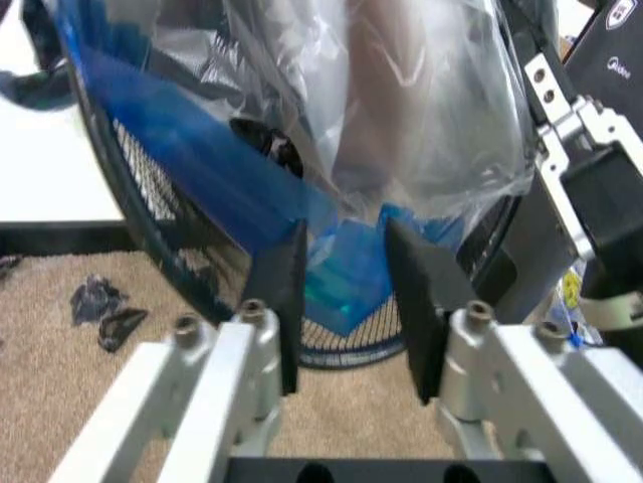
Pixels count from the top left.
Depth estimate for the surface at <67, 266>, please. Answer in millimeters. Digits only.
494
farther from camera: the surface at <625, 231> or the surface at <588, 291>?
surface at <588, 291>
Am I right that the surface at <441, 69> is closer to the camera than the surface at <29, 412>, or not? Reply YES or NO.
YES
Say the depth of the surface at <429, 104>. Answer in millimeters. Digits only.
155
